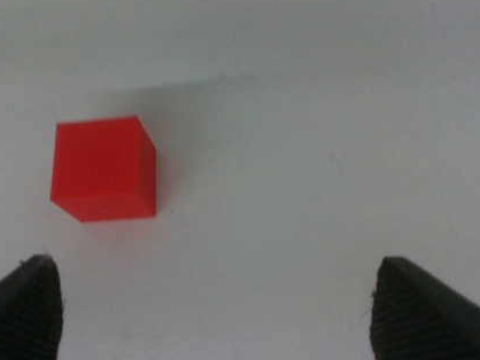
the red cube breadth = 7 cm
